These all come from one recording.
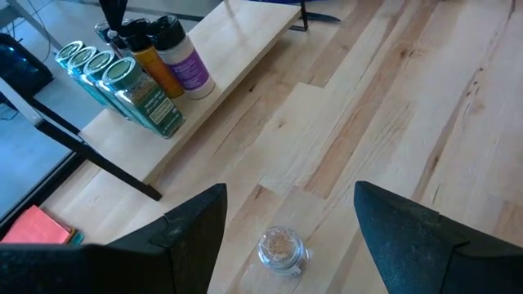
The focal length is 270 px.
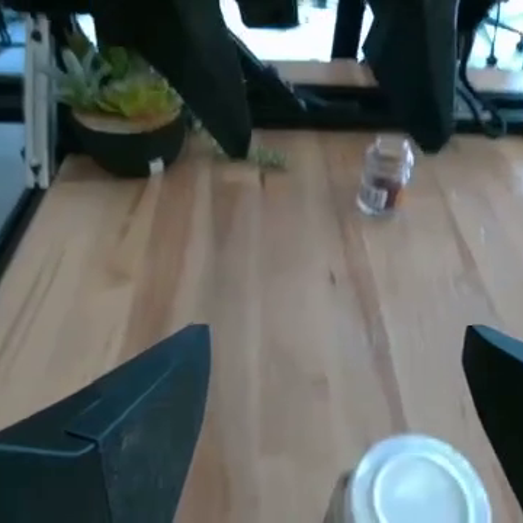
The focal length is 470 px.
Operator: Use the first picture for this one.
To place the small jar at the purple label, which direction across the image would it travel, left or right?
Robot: left
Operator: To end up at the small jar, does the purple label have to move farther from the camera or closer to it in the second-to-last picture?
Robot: closer
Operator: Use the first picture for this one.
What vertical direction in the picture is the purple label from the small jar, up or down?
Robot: up
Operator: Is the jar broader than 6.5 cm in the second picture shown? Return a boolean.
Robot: false
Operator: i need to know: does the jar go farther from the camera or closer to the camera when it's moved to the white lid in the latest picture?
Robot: closer
